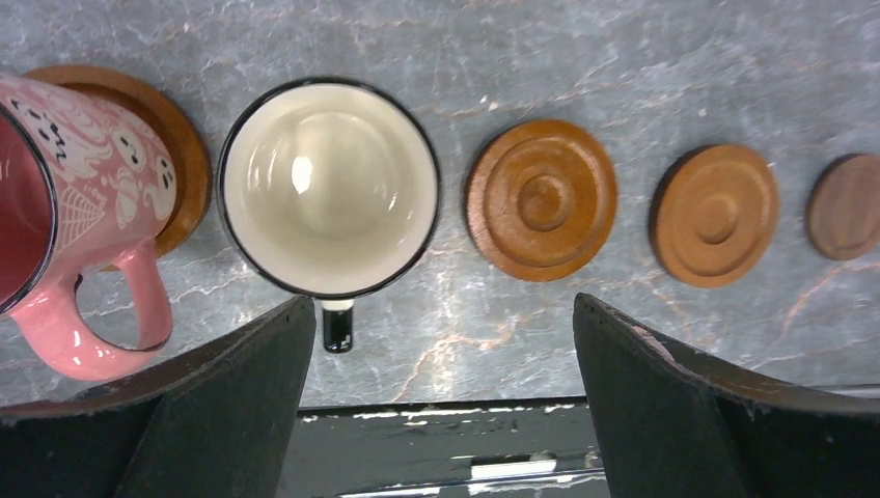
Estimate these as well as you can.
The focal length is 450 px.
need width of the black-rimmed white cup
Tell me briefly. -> My estimate is 8.7cm.
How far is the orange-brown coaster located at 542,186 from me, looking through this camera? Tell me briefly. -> Maybe 30.3cm.
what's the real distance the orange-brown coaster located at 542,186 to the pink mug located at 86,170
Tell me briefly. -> About 24.1cm apart.
